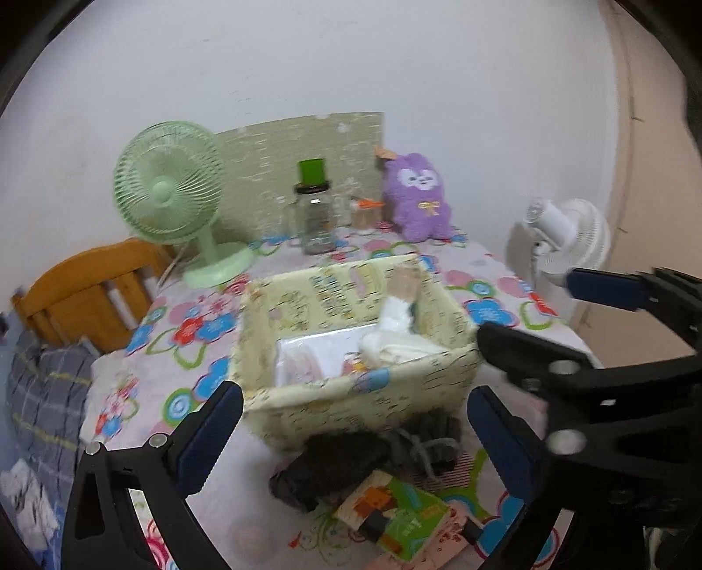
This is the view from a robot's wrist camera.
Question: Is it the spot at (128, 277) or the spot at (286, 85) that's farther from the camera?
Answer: spot at (128, 277)

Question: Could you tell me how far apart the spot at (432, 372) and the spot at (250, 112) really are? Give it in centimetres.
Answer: 60.7

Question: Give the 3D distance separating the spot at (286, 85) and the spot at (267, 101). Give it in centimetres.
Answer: 5.5

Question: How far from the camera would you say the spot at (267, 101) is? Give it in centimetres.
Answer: 43.8

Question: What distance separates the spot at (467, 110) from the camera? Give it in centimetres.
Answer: 51.6

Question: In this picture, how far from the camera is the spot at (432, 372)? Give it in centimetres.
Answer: 18.4

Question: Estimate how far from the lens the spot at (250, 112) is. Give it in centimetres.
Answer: 44.4

